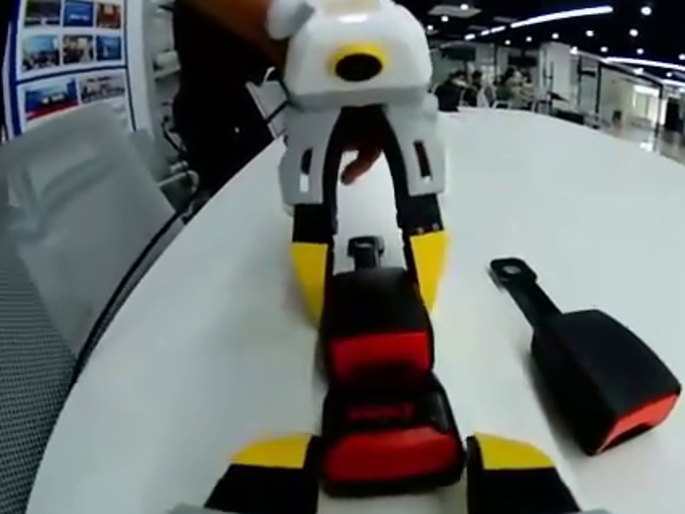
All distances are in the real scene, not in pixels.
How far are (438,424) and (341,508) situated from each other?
0.162 ft

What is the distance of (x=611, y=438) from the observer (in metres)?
0.085

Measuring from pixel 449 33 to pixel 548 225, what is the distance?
649.1 cm

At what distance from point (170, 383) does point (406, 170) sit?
176 millimetres

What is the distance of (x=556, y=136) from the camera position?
744 millimetres

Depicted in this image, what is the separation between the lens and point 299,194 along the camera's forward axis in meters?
0.188

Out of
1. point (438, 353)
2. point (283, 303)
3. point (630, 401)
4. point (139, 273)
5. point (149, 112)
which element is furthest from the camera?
point (149, 112)

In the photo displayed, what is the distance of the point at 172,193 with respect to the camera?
1.906 metres

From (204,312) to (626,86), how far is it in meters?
6.733

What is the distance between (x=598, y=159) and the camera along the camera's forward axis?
0.538 meters

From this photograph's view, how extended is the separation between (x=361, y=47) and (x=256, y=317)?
0.163m

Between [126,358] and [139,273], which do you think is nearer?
[126,358]

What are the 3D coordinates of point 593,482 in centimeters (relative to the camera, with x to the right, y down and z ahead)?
(9.6, 8.7, 8.4)

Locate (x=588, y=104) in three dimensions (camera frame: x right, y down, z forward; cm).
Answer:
(406.4, -277.0, 430.1)

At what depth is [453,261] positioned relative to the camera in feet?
0.785

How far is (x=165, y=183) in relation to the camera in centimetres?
191.1

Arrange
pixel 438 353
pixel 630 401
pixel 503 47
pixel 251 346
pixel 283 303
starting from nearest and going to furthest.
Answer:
pixel 630 401
pixel 438 353
pixel 251 346
pixel 283 303
pixel 503 47

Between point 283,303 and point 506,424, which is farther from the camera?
point 283,303

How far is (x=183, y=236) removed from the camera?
34.2cm

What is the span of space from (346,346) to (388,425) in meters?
0.043

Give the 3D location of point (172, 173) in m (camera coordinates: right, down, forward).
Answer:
(-1.094, -0.545, 1.952)

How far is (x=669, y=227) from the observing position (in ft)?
0.867

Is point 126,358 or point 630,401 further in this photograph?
point 126,358
